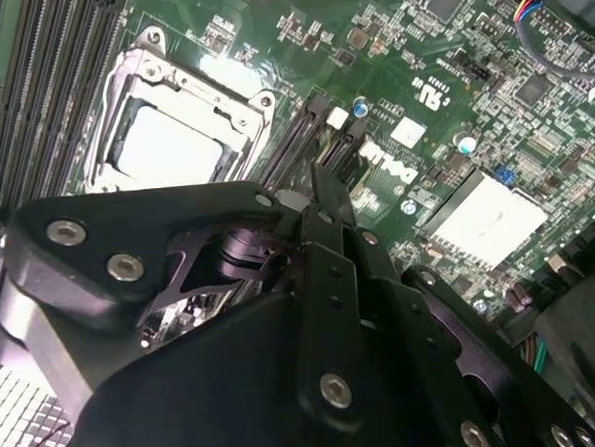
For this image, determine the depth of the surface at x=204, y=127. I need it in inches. Its depth is about 7.6 inches.
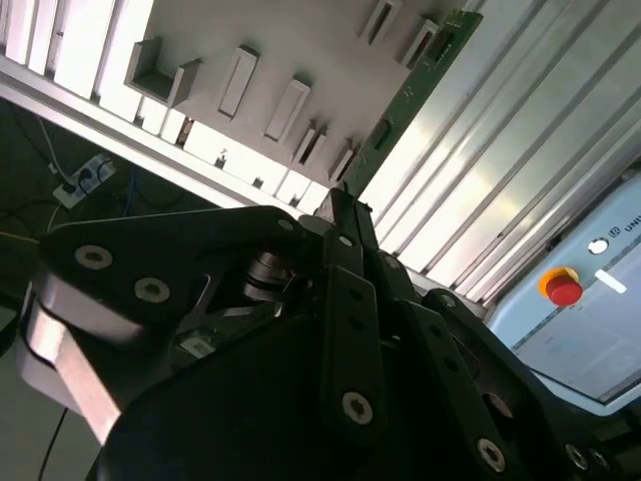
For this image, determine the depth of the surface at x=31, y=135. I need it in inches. Its depth is about 47.7 inches.
